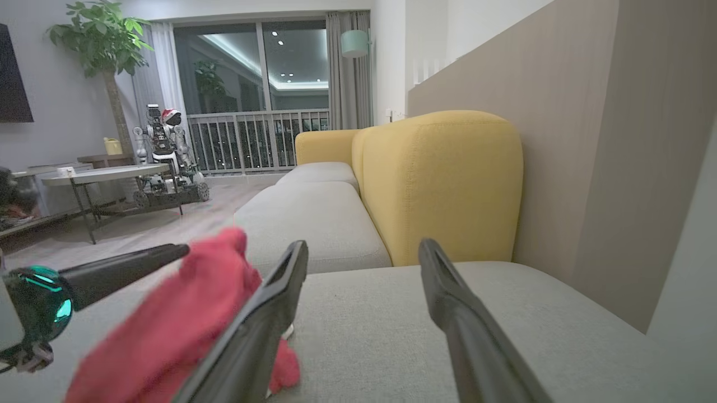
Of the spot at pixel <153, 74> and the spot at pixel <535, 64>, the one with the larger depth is the spot at pixel <153, 74>.
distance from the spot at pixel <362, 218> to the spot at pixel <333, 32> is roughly 3.312 m
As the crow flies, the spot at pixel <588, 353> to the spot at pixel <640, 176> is 0.356 m.
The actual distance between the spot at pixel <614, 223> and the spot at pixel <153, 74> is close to 4.427 m.
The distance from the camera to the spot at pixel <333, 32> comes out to 3.440 m.
